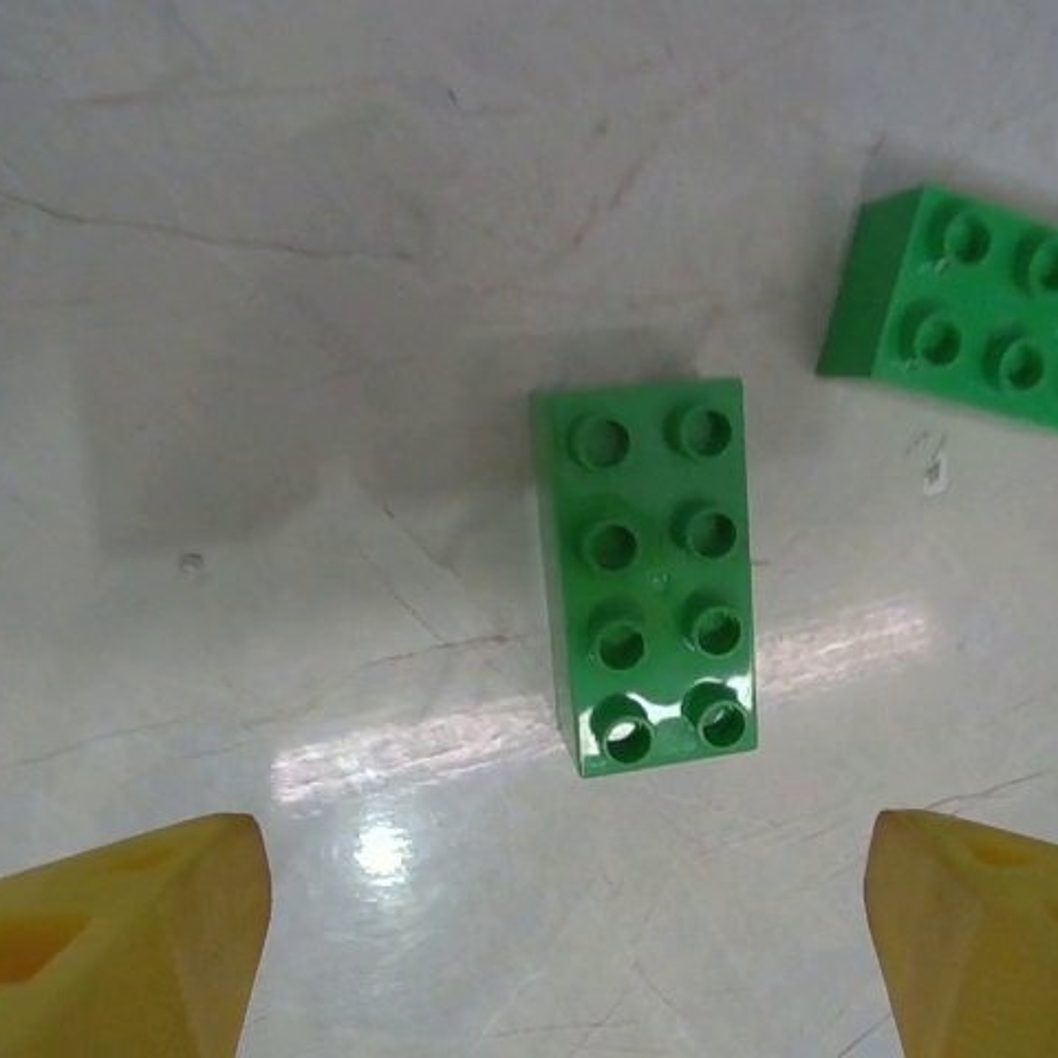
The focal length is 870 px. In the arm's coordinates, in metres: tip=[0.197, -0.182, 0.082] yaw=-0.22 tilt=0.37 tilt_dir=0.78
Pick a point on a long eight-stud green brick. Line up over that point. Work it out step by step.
Long eight-stud green brick: pixel (651, 580)
Going straight down, the gripper lands at: (487, 674)
Error right in the picture ≈ 0.024 m
Error up in the picture ≈ 0.021 m
Picture right, in the arm's axes = (cos(yaw), sin(yaw)) = (cos(-0.22), sin(-0.22)) = (0.976, -0.218)
Picture up, in the arm's axes = (-sin(yaw), cos(yaw)) = (0.218, 0.976)
Move = error right × picture right + error up × picture up = 0.024 × (0.976, -0.218) + 0.021 × (0.218, 0.976) = (0.028, 0.015) m
Goal = tip + move = (0.197, -0.182) + (0.028, 0.015) = (0.225, -0.167) m
Length of the move = √(0.028² + 0.015²) = 0.032 m
Lined up to begin with (within 0.02 m)? 0.032 ≥ 0.02, so no
